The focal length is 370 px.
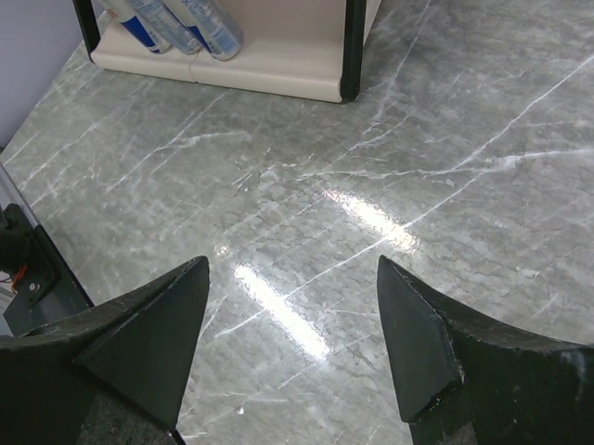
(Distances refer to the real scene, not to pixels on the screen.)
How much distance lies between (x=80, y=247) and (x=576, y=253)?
0.606m

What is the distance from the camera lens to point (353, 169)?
1.309 ft

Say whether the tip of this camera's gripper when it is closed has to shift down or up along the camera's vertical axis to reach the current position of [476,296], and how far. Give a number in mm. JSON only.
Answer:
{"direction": "down", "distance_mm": 49}

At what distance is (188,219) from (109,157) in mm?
205

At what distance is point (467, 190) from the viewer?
0.348 metres

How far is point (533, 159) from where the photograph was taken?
33.2 centimetres

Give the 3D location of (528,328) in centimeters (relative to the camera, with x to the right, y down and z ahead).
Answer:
(18.7, 9.0, 30.1)

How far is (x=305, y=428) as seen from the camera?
349 mm

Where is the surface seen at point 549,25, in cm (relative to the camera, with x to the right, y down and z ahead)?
(24.3, -19.3, 35.7)

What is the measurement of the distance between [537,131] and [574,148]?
0.110 feet

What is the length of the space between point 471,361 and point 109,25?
740 mm

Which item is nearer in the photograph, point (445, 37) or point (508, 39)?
point (508, 39)

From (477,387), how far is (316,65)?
41.6 centimetres

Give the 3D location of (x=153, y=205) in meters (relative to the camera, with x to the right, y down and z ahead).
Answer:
(-0.206, -0.021, 0.500)

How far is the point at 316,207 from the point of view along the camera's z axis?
404 millimetres

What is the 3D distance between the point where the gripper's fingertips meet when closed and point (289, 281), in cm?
25.0

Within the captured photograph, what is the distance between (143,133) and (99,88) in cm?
16.2

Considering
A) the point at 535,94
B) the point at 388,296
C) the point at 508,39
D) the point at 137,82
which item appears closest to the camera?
the point at 388,296

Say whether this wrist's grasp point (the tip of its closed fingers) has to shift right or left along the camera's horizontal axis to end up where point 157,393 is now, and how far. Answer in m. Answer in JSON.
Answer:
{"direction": "left", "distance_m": 0.035}

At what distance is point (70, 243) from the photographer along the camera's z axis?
0.548 m

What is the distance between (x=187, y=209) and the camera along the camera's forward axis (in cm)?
47.5

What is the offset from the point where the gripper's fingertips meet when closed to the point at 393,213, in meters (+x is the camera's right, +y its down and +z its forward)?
(0.096, -0.025, 0.220)

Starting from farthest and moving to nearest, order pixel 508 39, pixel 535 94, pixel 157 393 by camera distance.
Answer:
pixel 508 39 > pixel 535 94 > pixel 157 393

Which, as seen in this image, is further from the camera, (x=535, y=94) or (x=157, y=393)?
(x=535, y=94)

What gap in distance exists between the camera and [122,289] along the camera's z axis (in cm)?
48.4

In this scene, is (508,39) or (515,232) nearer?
(515,232)

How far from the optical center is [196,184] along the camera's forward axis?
48.0cm
